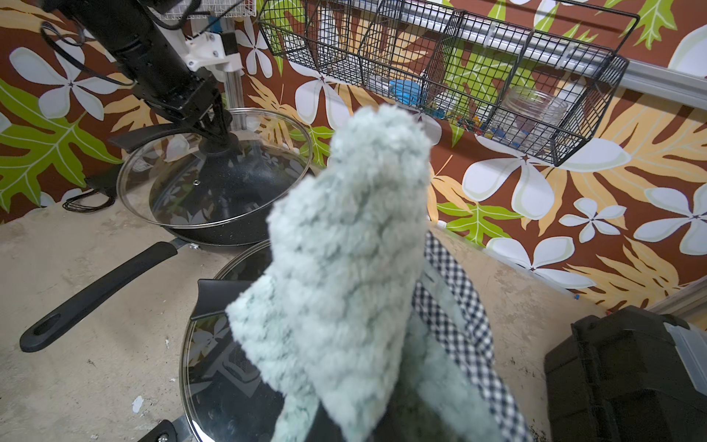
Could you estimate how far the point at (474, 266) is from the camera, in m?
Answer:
0.573 m
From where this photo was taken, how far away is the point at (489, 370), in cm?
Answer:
6.7 cm
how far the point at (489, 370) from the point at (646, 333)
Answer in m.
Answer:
0.417 m
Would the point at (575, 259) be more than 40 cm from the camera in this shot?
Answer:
Yes
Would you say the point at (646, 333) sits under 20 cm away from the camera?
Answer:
No
